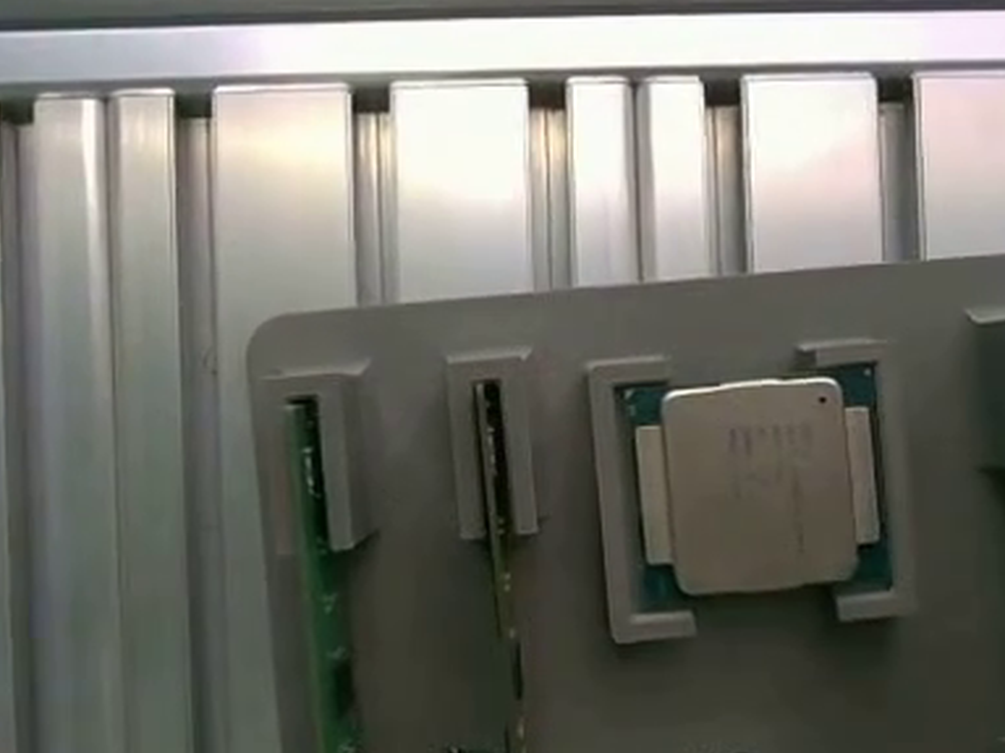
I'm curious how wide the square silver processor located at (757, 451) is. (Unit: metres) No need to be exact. 0.04 metres wide.
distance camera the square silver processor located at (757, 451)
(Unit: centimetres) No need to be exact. The square silver processor located at (757, 451) sits about 21 centimetres away.
